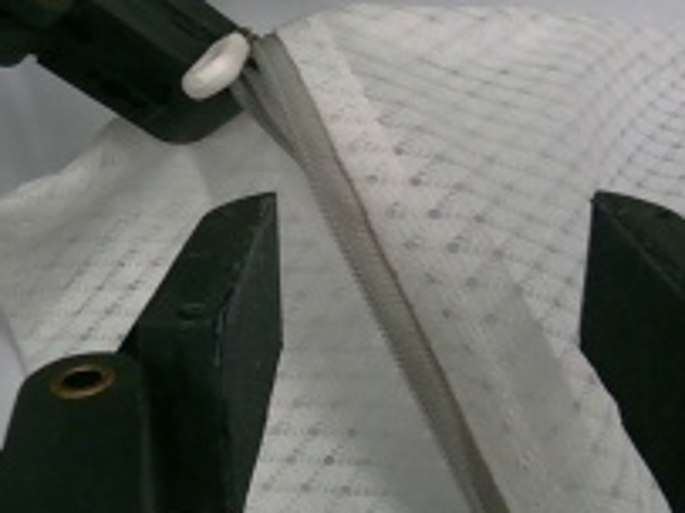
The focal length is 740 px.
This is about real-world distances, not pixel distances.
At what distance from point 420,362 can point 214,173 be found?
2.98 inches

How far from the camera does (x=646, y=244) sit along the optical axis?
87 millimetres

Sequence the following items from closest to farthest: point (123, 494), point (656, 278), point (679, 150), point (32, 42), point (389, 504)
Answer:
point (123, 494), point (656, 278), point (32, 42), point (389, 504), point (679, 150)

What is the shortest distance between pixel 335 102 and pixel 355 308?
0.201 ft

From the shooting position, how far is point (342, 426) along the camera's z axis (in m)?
0.175

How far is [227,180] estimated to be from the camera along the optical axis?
0.584 ft

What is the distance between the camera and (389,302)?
0.133m

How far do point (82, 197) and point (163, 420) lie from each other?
0.131 metres

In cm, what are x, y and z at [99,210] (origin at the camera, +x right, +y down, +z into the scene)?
(-6.1, -1.2, 18.8)

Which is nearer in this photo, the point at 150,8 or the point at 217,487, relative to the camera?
the point at 217,487

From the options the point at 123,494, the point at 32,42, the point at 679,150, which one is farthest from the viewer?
the point at 679,150

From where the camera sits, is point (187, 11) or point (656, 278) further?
point (187, 11)

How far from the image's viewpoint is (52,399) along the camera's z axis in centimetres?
6.9

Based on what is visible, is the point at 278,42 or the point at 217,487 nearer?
the point at 217,487

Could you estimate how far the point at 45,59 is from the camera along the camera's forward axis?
0.139 meters

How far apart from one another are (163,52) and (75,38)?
0.016 meters

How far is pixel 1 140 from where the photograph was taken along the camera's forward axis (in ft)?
0.640

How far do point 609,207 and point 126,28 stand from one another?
92 millimetres

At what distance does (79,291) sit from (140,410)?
12.1 centimetres

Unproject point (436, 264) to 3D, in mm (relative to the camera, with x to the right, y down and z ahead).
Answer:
(17, 1, 131)

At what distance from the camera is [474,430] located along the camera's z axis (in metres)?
0.130

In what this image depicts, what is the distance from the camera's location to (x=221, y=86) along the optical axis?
0.139 meters

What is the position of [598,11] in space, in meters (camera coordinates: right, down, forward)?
(0.094, -0.090, 0.259)
